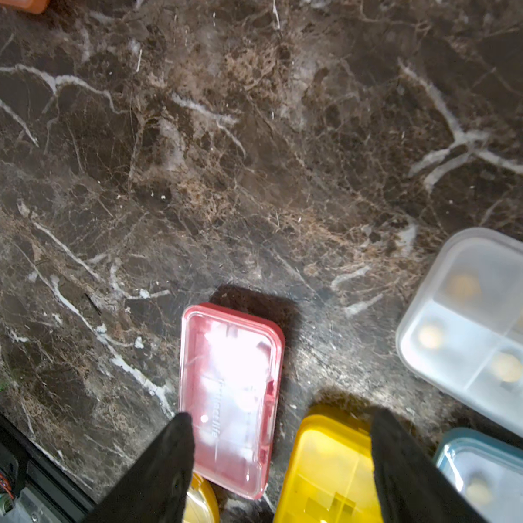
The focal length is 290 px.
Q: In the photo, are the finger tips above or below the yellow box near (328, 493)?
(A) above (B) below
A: A
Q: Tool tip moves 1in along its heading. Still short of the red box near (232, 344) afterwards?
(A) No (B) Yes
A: B
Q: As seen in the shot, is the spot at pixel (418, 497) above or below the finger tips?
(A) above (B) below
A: B
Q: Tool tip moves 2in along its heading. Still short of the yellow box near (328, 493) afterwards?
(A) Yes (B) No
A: B
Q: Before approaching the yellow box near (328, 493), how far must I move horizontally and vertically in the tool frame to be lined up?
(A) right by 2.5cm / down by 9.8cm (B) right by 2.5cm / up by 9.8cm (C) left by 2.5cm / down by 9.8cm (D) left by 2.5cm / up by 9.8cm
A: A
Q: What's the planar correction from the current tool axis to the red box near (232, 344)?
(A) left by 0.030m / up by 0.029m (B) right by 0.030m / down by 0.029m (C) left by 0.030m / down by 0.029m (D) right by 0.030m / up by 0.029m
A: C
